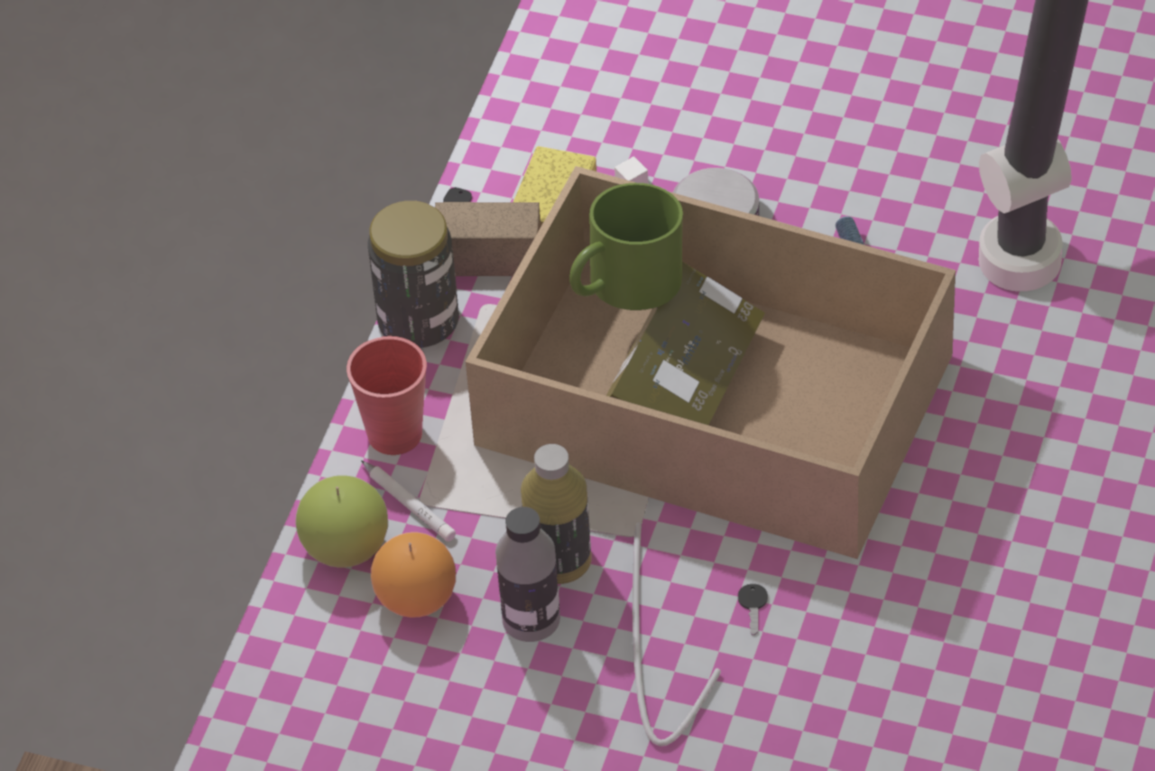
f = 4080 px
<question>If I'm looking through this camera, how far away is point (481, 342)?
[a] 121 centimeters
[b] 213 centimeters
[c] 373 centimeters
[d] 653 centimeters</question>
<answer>c</answer>
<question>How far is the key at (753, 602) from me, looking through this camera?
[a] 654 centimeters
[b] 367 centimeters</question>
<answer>b</answer>
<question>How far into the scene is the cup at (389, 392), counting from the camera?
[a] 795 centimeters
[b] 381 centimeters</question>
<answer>b</answer>
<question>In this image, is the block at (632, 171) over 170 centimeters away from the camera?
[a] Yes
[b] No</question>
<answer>a</answer>
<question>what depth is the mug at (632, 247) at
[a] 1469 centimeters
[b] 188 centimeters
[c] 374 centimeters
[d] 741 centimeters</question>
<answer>c</answer>
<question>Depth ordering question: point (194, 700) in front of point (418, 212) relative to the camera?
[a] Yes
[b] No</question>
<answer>b</answer>
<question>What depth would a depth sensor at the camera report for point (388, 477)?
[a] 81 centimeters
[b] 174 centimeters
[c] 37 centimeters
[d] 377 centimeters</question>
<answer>d</answer>
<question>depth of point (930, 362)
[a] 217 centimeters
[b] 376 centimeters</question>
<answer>b</answer>
